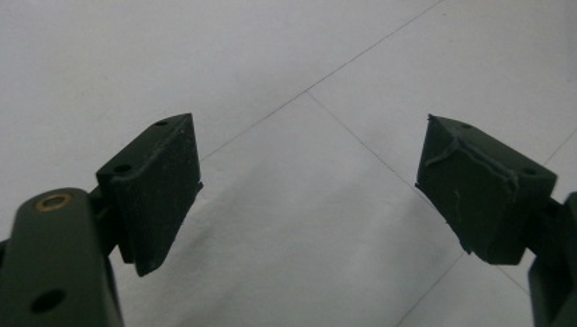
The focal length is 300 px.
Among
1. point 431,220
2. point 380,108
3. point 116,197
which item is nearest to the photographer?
point 116,197

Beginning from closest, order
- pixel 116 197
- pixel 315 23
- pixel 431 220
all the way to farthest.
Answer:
pixel 116 197
pixel 431 220
pixel 315 23

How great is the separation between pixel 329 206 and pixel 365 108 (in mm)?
50

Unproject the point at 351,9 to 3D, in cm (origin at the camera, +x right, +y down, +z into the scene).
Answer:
(3.5, -8.7, 16.9)

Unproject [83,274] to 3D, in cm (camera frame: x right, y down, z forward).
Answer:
(-3.4, 1.9, 5.0)

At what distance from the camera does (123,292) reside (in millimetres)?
104

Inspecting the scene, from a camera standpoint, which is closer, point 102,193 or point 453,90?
point 102,193

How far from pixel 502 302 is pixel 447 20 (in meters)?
0.14

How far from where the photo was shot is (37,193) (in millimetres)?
122

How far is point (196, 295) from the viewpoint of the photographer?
0.10 metres

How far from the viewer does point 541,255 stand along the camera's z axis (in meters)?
0.07

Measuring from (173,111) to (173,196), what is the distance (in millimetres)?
65

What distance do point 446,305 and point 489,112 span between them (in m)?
0.09

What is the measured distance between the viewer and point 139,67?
6.00 inches

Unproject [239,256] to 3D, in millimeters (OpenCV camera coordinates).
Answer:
(-18, 34, 110)

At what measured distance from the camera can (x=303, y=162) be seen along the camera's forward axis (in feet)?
0.41

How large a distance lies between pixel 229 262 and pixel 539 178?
9.3cm

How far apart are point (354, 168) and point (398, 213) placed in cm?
2.5

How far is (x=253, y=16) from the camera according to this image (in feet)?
0.55

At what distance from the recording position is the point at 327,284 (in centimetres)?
10.5

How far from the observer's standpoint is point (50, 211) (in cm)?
6.5

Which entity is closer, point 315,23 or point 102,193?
point 102,193

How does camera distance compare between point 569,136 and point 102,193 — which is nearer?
point 102,193
